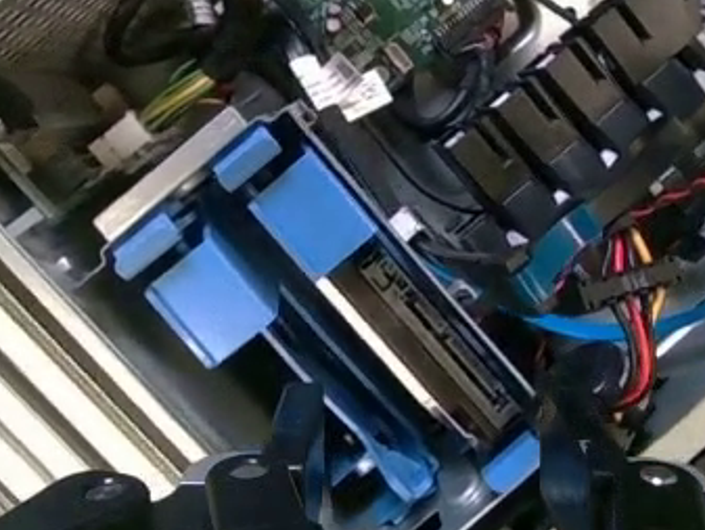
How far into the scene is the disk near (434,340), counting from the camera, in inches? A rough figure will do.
9 inches
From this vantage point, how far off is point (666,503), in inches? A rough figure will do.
4 inches
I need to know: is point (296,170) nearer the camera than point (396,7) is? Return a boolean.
true
